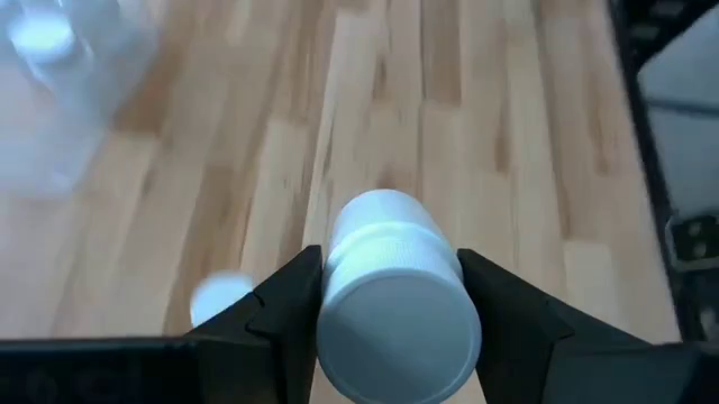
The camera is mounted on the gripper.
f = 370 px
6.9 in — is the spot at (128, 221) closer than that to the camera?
no
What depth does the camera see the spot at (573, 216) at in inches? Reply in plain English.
13.2 in, roughly.
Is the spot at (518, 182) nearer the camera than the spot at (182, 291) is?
no
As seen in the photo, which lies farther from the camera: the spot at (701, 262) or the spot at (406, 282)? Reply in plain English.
Probably the spot at (701, 262).
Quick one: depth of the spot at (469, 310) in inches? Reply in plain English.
Approximately 3.3 in.
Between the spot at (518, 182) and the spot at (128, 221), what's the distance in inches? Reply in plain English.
Just about 13.2 in.
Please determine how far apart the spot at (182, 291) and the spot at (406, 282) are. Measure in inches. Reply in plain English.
Estimated: 9.5 in.
